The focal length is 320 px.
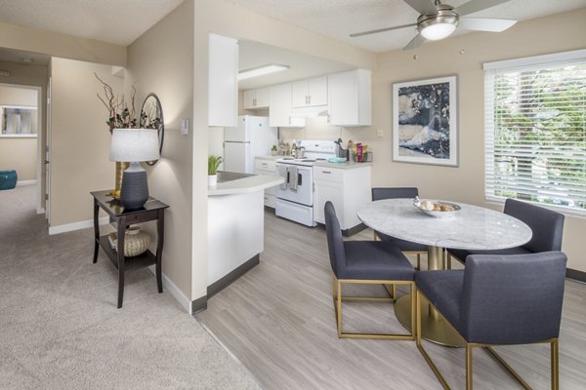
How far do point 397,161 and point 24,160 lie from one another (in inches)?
348

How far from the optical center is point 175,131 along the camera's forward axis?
8.66ft

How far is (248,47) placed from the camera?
3.15 m

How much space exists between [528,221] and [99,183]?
5.18 metres

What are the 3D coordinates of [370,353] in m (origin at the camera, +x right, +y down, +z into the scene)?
(0.48, 0.99, 1.98)

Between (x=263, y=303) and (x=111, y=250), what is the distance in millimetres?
1466

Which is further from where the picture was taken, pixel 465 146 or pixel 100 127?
pixel 100 127

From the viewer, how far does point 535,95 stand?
311 cm

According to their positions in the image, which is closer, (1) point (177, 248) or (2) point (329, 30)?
(1) point (177, 248)

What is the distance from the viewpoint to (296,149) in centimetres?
561

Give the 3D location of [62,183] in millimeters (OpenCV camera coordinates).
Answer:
(-3151, -154, 4359)

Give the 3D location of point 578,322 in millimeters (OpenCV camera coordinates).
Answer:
(2072, 925, 2309)

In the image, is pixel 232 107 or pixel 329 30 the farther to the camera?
pixel 329 30

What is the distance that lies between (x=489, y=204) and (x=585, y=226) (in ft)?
2.63

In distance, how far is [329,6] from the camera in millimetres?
2721

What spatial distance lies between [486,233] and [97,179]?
4887 millimetres

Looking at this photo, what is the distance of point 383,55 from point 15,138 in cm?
857

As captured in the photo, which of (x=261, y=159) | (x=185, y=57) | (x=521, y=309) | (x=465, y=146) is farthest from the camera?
(x=261, y=159)

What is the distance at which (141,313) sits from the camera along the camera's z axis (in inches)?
95.7

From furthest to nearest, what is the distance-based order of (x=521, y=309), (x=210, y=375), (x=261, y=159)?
(x=261, y=159) → (x=210, y=375) → (x=521, y=309)

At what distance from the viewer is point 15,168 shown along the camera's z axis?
306 inches

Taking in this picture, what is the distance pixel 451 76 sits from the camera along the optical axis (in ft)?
12.0

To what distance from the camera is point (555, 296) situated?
4.71ft
